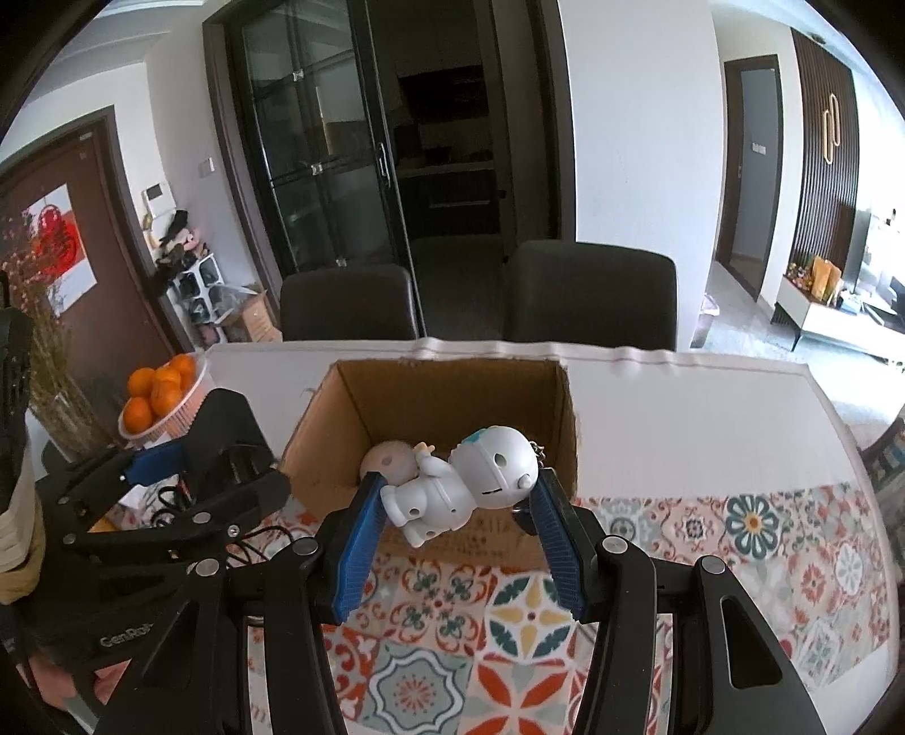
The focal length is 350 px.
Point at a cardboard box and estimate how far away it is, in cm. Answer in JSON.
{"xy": [366, 404], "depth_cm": 38.8}
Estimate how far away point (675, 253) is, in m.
1.12
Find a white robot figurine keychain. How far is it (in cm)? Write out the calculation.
Position in the image: (491, 470)
Edge pixels: (385, 510), (530, 445)
Size in pixels = √((530 − 385)² + (510 − 445)²) = 159 px
True size ≈ 4.9 cm
Depth = focal length × true size / size in pixels = 350 × 4.9 / 159 = 10.8 cm
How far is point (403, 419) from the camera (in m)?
0.40
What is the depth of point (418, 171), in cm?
273.5
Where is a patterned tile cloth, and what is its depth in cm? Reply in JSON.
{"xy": [447, 649], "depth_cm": 25.8}
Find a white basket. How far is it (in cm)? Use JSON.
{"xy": [174, 424], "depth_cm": 47.2}
